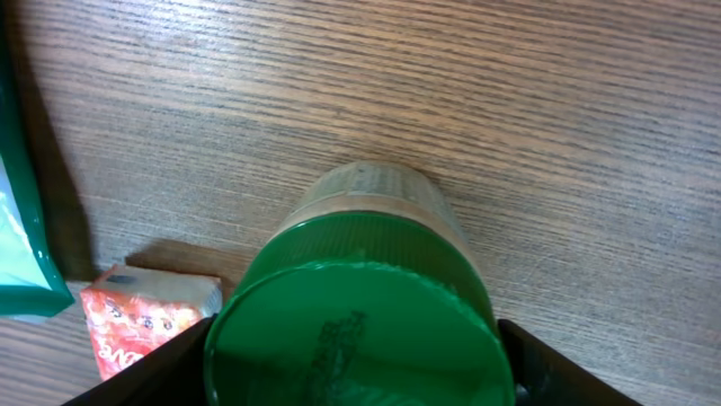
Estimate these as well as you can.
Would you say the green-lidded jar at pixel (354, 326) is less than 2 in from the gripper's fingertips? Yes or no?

Yes

